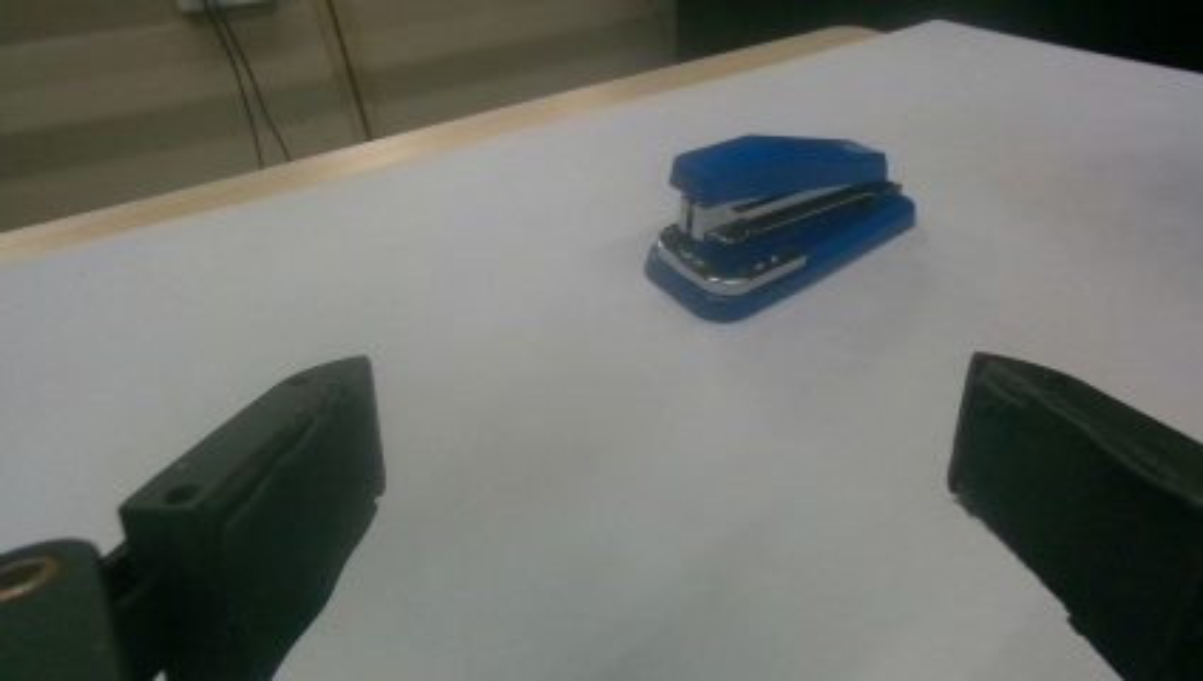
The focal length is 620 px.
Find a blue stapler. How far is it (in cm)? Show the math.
Location: (790, 202)
Edge pixels: (644, 269), (878, 153)
Span in pixels = sqrt((878 - 644)^2 + (269 - 153)^2) = 261 px
Actual span: about 11.8 cm
Distance from the camera = focal length * actual span / span in pixels = 620 * 11.8 / 261 = 28.0 cm
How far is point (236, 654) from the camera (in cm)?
6.0
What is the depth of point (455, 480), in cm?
19.7
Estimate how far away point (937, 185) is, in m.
0.33
